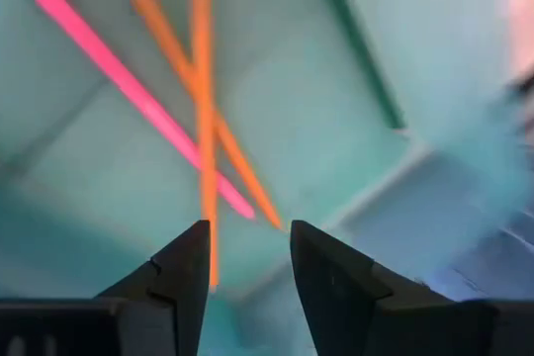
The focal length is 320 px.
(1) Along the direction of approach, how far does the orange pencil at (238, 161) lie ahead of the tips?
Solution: 7.6 centimeters.
